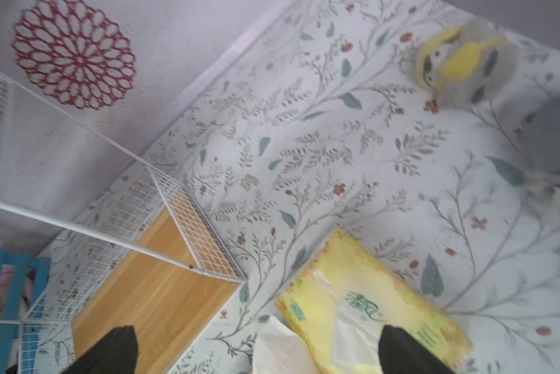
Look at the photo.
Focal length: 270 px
Is it an upward or downward move in the gripper's image to point at the small grey-and-yellow plush toy at pixel (467, 57)?
up
Operator check: the small grey-and-yellow plush toy at pixel (467, 57) left or right of TCP?
right
